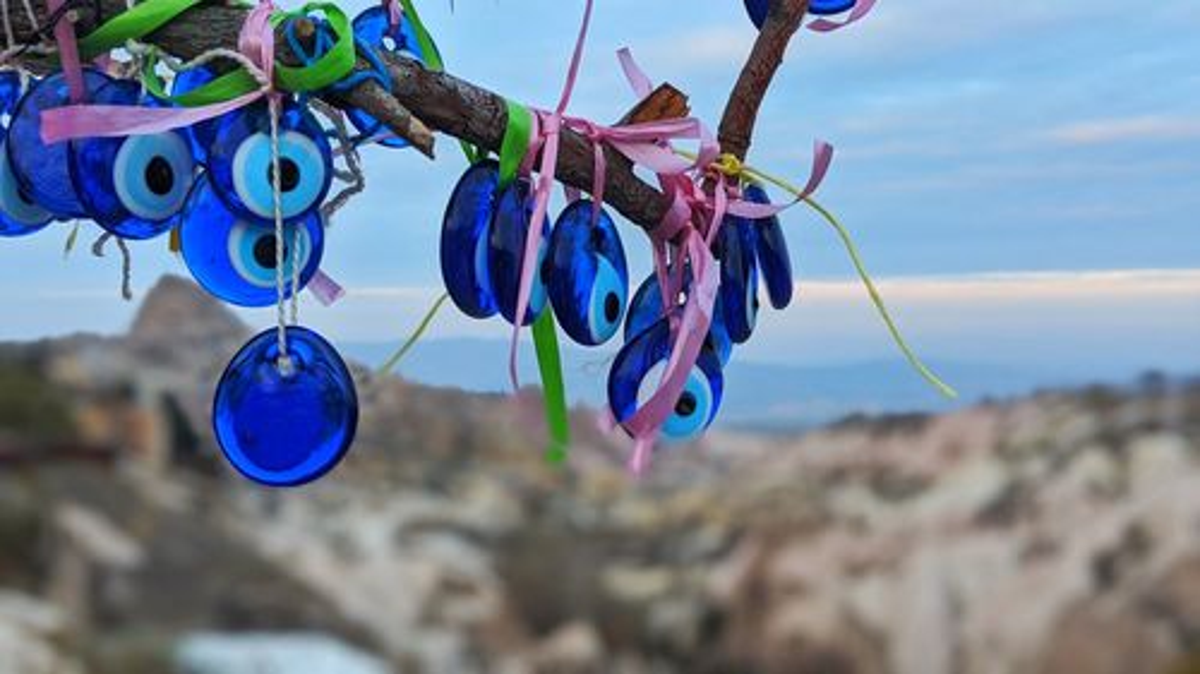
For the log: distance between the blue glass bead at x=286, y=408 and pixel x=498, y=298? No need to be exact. approx. 86 mm
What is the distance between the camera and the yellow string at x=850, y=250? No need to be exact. approx. 900 mm
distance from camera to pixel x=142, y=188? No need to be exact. approx. 773 mm
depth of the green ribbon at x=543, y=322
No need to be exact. approx. 849 mm
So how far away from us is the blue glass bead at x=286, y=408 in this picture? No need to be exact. approx. 790 mm
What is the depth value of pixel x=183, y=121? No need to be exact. approx. 762 mm
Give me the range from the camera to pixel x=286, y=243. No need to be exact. approx. 784 mm
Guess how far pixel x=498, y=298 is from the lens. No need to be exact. approx. 806 mm
